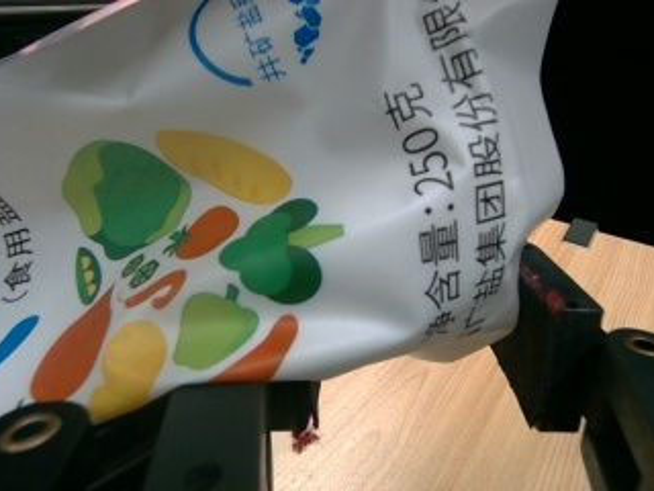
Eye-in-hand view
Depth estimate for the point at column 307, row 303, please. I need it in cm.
About 6.8 centimetres
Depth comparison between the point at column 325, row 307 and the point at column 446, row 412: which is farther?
The point at column 446, row 412
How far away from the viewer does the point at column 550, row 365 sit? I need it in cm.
About 7.0 centimetres
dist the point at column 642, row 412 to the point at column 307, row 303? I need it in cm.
About 4.8 centimetres
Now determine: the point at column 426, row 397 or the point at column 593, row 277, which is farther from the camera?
The point at column 593, row 277
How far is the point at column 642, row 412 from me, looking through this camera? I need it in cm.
About 5.4 centimetres
